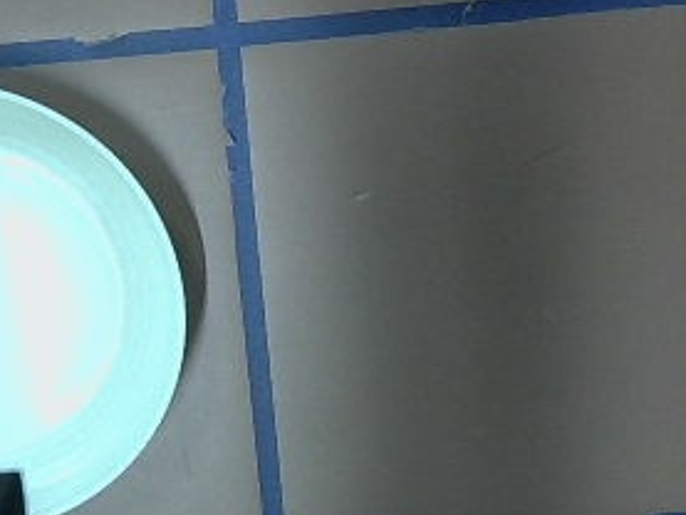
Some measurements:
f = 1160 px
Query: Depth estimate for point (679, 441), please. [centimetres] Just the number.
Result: 52.6
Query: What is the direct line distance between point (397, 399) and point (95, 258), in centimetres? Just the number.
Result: 14.6
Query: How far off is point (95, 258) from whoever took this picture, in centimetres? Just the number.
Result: 48.9
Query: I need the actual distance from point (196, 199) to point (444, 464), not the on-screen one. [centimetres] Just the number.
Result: 16.3
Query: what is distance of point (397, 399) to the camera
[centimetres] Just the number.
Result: 51.7
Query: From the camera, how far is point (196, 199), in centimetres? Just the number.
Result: 49.2
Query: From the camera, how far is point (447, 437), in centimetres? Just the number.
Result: 52.2
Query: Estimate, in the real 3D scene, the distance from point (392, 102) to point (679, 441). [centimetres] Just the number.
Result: 20.0
